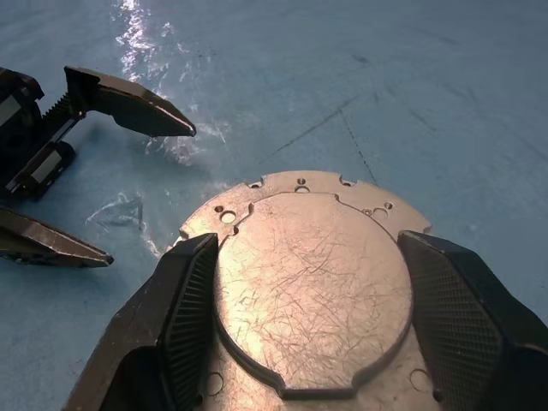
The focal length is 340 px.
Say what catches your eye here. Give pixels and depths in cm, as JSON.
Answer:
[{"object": "closed lid", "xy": [312, 287], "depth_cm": 9.3}]

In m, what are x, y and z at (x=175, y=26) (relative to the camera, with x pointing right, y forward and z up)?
(-0.080, 0.279, 0.151)

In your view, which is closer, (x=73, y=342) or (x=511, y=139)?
(x=73, y=342)

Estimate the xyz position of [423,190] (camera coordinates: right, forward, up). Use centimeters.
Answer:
(7.6, 16.6, 0.8)

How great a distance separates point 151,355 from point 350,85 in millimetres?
207

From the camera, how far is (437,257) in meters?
0.082

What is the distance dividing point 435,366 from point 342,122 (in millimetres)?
150

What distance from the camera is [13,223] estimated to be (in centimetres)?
11.9

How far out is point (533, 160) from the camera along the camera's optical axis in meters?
0.171

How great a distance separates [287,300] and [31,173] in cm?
14.1

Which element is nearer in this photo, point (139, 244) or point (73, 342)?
point (73, 342)

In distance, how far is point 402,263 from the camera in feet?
0.317

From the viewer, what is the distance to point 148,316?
65mm

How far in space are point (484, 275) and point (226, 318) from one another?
0.201 feet

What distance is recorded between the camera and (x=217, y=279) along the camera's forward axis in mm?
95

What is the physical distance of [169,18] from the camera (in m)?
0.288

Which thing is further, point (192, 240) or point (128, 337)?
point (192, 240)

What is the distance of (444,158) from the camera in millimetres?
177
